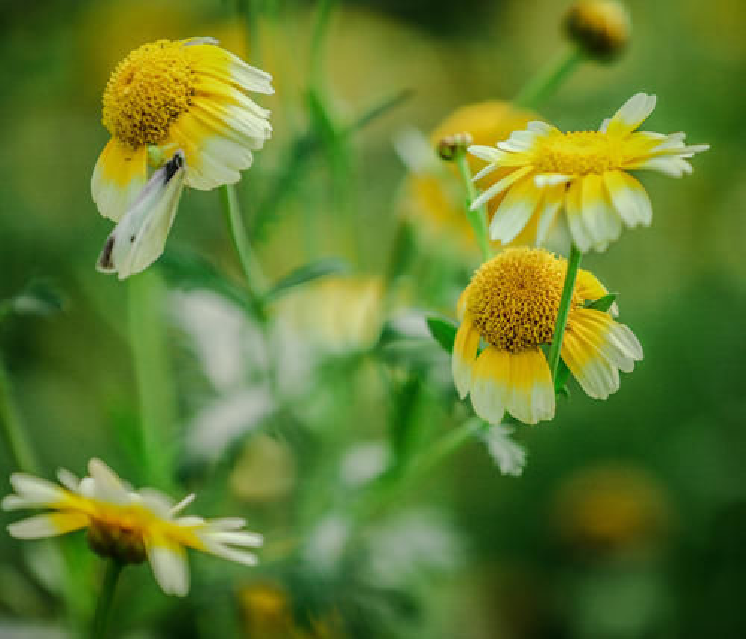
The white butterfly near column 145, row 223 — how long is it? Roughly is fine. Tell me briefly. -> Around 3 cm, longest side.
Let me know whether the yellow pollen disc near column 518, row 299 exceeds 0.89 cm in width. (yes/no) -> yes
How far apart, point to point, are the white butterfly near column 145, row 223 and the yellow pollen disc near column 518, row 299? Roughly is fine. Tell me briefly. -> Best guess: 8 cm.
